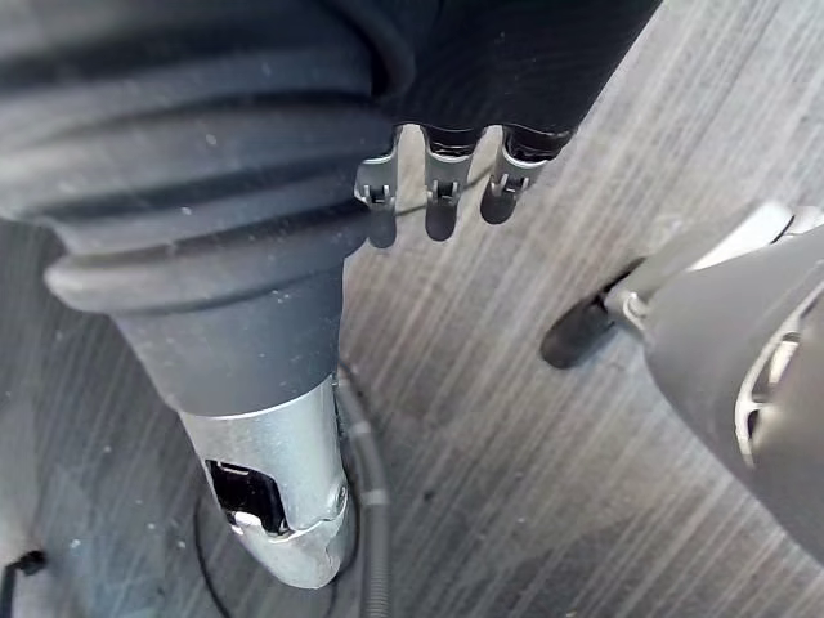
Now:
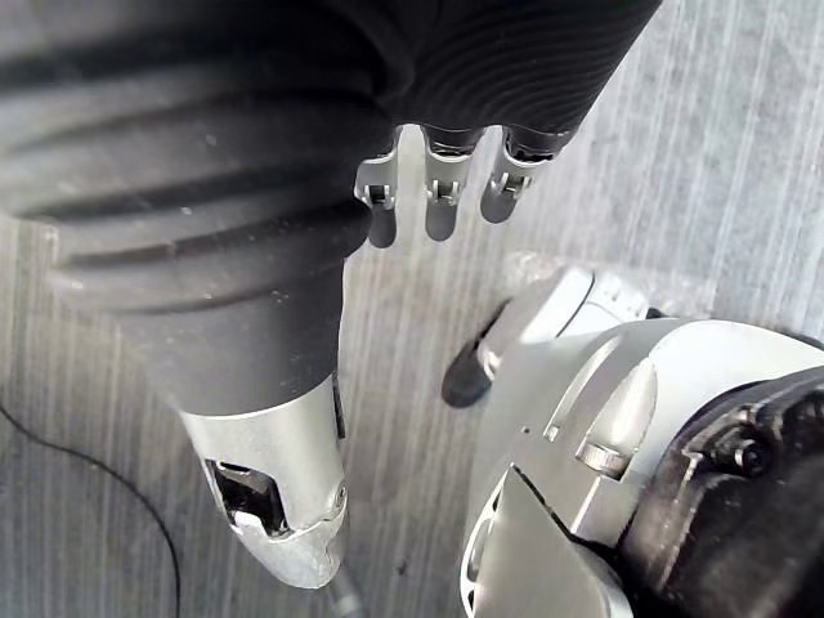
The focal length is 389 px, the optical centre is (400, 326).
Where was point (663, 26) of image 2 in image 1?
out of view
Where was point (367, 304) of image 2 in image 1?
[486, 227]
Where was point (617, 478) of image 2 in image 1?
out of view
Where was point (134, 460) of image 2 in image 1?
hidden
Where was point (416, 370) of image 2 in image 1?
[514, 307]
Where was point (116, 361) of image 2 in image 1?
hidden
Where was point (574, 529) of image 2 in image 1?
out of view
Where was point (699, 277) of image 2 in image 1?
out of view
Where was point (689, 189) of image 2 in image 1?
out of view
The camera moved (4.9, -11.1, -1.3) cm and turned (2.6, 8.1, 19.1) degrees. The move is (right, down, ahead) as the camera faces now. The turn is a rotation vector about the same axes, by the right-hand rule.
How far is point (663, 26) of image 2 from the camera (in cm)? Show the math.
Match in image 1: out of view, so can't triangulate
Depth ≈ 51.2 cm
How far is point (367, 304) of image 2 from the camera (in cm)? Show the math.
Match in image 1: (486, 227)
Lens distortion: small
Without the rotation = (486, 227) rotated by (-2.6, -8.1, -19.1) degrees = (397, 234)
Shift in y = 234 - 304 = -70 px
Pixels from centre = 234 - 326 = -92 px
Depth = (focal length * move down - pixels from centre * move ahead) / shift = (389 * (-11.1) - (-92) * (-1.3)) / (-70) = (-4317.9 - 119.6) / (-70) = -4437.5 / (-70) = 63.4 cm
